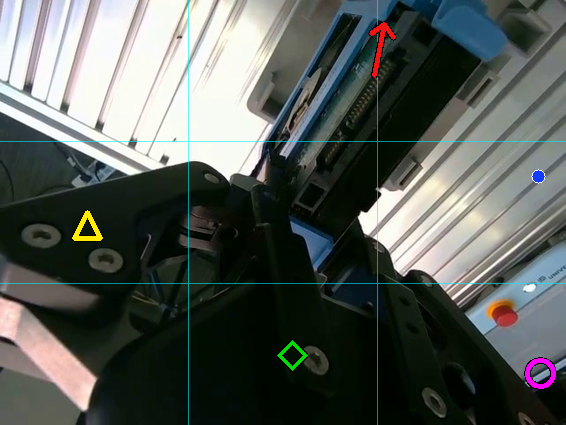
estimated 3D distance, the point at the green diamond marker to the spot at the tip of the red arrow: 11.2cm
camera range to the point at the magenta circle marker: 57.5cm
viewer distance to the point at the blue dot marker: 42.3cm
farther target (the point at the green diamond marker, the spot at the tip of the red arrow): the spot at the tip of the red arrow
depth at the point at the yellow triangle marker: 7.5cm
